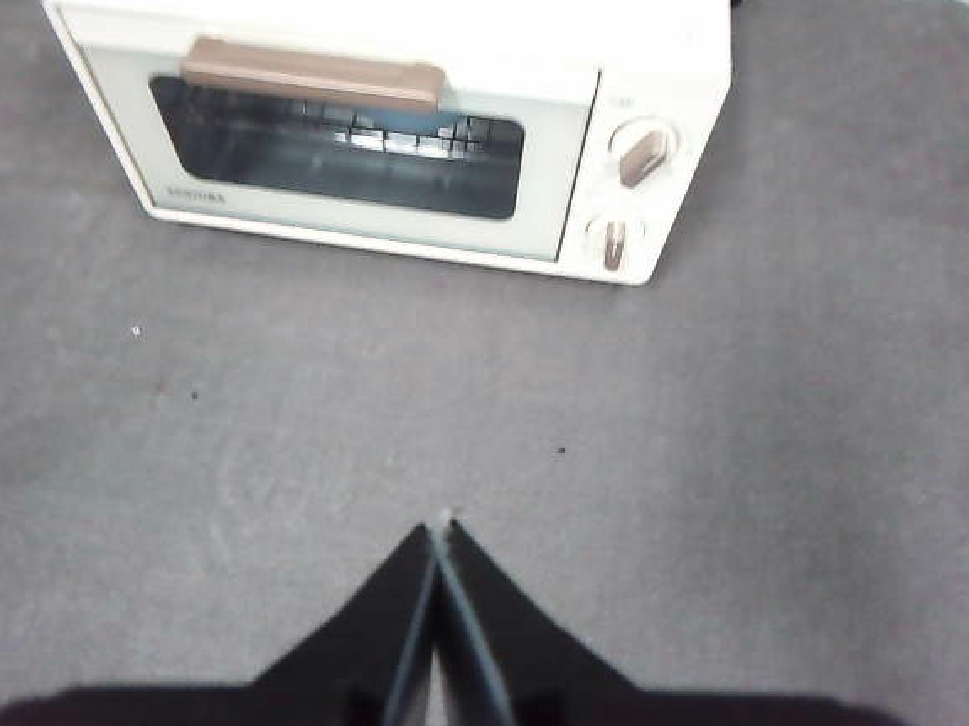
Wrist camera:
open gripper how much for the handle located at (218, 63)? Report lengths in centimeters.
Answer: 2.3 centimeters
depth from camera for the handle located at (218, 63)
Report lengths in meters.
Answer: 0.389 meters
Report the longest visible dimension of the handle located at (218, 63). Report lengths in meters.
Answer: 0.132 meters
